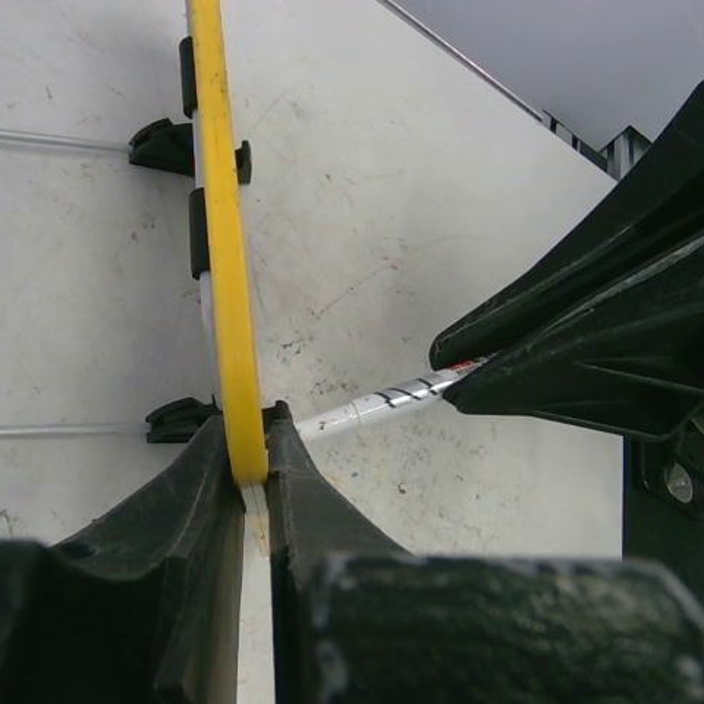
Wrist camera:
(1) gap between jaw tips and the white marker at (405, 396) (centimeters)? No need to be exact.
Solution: 7 centimeters
